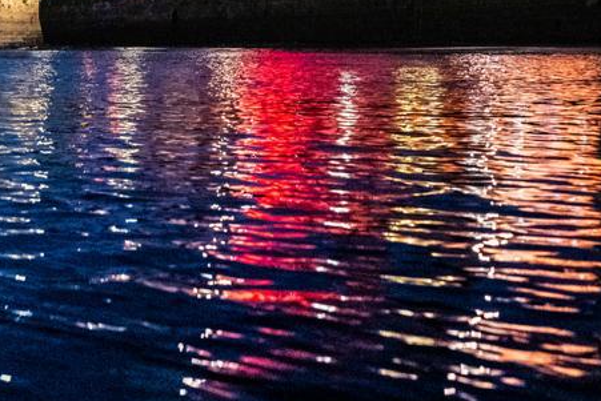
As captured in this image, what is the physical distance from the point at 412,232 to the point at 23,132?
1067cm

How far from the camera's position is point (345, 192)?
12662mm

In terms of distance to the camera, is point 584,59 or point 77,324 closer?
point 77,324

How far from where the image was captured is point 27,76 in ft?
136

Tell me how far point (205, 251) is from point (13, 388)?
3.72m

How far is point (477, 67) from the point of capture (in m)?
42.7

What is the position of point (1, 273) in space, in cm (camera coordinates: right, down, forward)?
(-191, 47, 846)

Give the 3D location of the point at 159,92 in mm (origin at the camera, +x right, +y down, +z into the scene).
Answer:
(-3296, -2520, 30981)

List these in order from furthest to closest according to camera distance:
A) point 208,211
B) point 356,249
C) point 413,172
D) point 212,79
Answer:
point 212,79, point 413,172, point 208,211, point 356,249

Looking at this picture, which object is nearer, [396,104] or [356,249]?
[356,249]

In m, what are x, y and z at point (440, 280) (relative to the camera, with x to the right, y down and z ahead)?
(0.86, 0.49, 8.45)

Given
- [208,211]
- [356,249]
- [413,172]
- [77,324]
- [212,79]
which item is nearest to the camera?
[77,324]

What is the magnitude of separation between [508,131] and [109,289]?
40.7ft

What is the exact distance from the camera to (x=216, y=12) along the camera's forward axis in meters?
77.6

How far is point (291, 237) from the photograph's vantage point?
395 inches

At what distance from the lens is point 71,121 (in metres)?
21.9

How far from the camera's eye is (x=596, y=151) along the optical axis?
1646 centimetres

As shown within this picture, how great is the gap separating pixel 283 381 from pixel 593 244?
441cm

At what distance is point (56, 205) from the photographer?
11.7m

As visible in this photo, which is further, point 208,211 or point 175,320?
point 208,211

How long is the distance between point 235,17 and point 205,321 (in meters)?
70.2

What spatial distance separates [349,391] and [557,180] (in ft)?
27.1

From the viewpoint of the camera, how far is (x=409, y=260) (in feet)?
30.0
